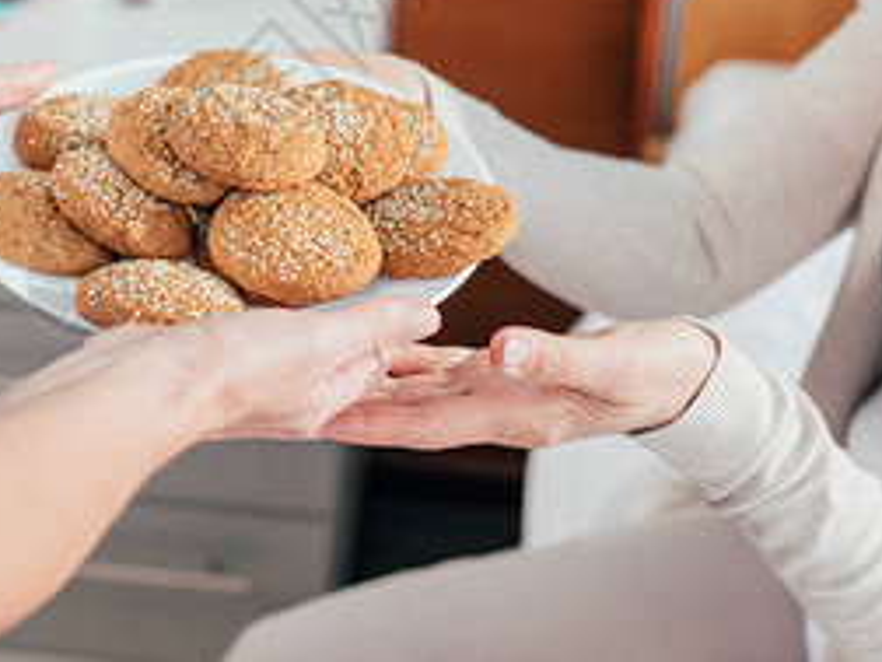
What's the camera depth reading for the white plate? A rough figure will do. About 121 cm
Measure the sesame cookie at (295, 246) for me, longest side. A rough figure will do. About 7 cm
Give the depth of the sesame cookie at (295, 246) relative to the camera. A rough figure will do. About 107 cm
